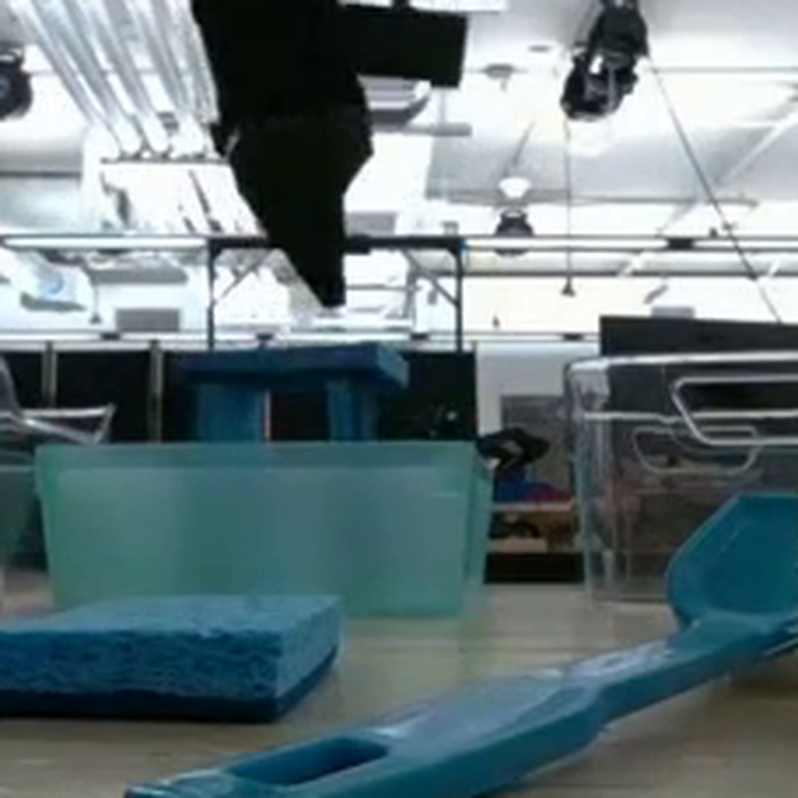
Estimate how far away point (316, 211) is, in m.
0.505
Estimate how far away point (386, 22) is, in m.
0.476
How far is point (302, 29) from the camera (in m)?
0.473
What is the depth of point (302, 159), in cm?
42.4
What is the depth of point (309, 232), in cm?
50.7
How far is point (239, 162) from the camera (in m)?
0.422
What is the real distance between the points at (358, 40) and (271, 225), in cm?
8.6
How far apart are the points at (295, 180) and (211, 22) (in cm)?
9.6
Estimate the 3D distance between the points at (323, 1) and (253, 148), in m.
0.091
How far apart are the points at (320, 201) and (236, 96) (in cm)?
5.8
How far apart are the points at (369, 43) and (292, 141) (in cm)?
8.2
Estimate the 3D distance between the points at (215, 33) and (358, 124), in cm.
9.5
